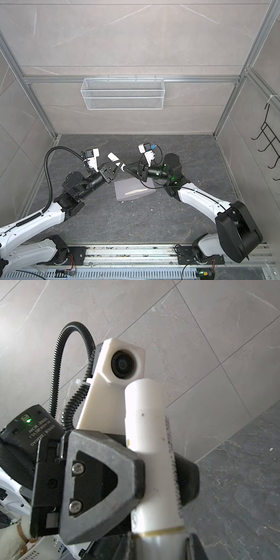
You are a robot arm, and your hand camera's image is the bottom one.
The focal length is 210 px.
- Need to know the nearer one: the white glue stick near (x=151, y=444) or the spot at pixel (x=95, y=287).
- The white glue stick near (x=151, y=444) is nearer.
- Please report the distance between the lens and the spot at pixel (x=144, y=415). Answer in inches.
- 4.3 in, roughly.
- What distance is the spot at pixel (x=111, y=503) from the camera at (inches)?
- That's 3.9 in.
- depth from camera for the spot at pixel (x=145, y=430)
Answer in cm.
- The spot at pixel (x=145, y=430) sits about 10.5 cm away.
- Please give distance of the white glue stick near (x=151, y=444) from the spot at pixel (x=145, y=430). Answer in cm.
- Around 0.8 cm.
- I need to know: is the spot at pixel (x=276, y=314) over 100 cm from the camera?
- No.
